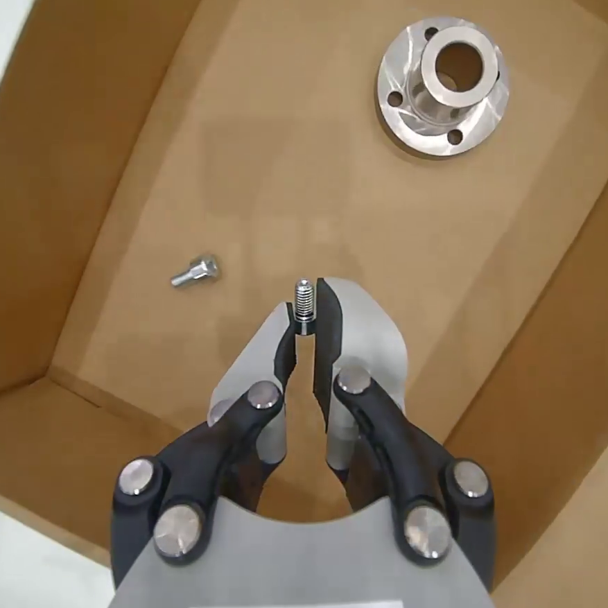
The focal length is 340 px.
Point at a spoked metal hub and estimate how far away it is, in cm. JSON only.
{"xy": [443, 90], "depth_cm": 12.1}
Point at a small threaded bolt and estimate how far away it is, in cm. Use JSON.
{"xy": [304, 291], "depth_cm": 11.8}
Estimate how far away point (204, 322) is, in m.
0.154
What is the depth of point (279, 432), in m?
0.084
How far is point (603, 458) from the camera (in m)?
0.091
